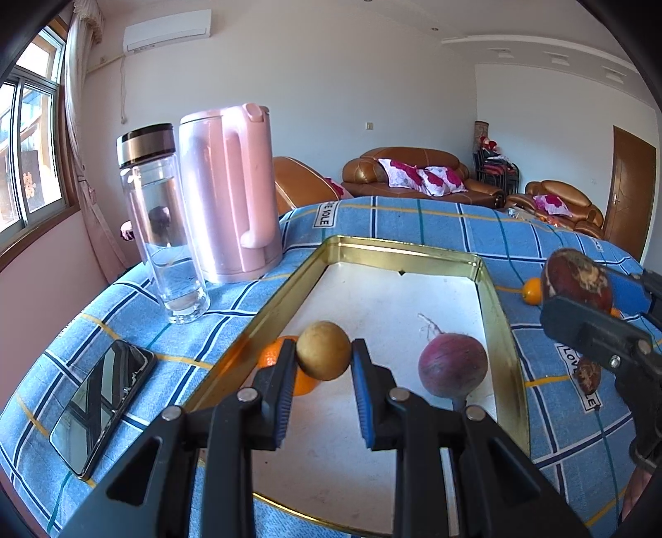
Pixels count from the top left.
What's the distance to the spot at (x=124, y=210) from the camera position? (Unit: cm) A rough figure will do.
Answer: ~165 centimeters
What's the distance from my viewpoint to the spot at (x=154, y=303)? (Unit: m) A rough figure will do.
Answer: ~0.27 meters
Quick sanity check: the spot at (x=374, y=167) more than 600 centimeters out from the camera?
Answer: No
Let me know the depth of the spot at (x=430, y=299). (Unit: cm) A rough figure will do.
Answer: ~26 centimeters
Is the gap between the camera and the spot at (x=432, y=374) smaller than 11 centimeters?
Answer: No
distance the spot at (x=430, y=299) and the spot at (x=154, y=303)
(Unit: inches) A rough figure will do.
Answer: ~13 inches
